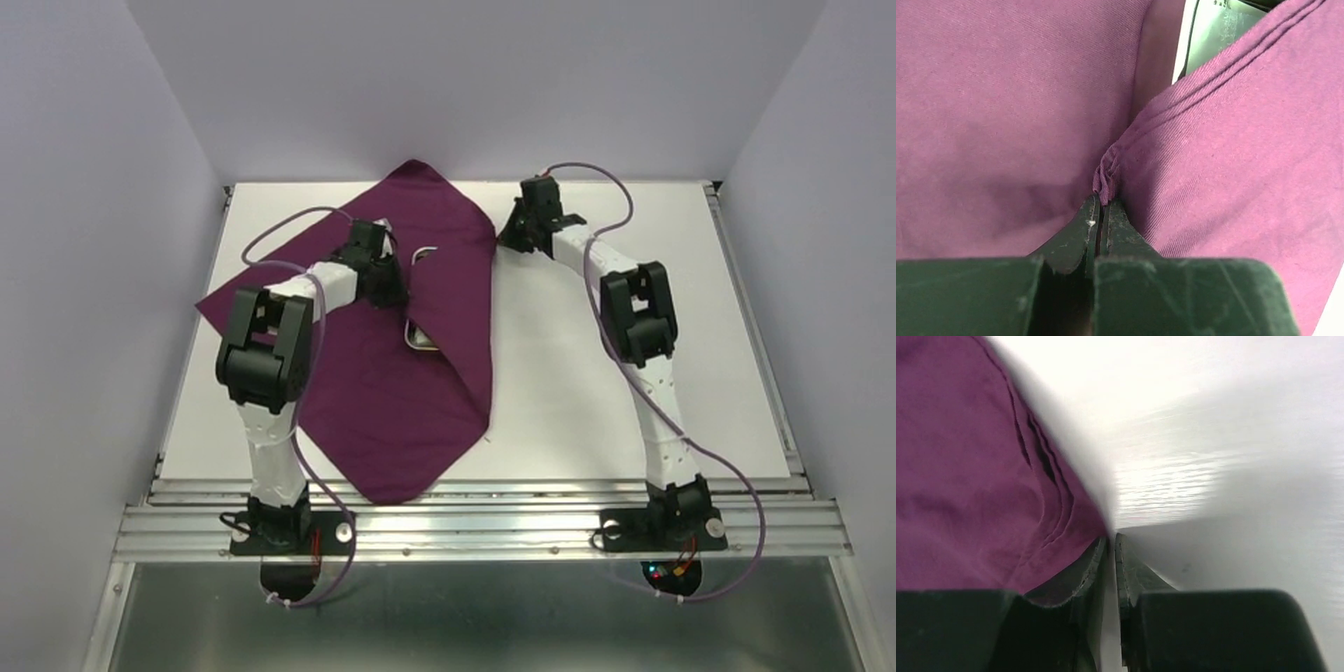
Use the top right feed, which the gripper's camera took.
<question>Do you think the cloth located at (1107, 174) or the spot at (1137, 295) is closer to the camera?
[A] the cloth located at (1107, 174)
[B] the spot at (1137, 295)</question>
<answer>[B]</answer>
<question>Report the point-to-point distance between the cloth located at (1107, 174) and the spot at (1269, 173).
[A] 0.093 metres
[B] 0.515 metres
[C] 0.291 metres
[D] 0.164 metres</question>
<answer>[A]</answer>
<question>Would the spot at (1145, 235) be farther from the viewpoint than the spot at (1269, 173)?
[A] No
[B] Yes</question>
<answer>[A]</answer>
